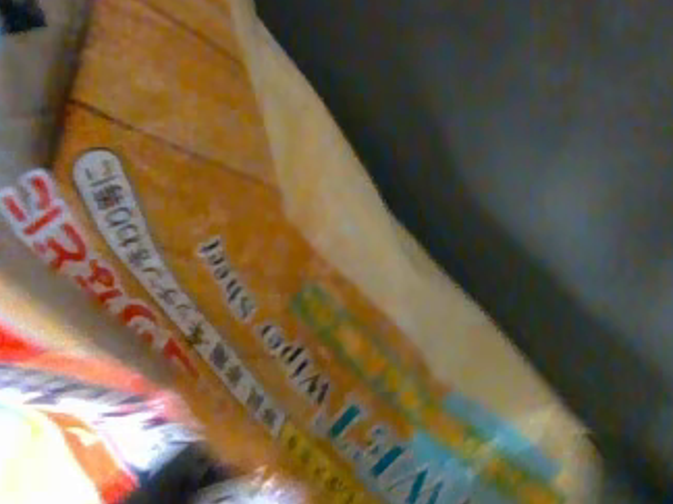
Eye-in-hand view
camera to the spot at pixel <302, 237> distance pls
8.5 centimetres
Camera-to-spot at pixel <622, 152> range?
11.5 centimetres
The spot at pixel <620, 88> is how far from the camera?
11.3 centimetres
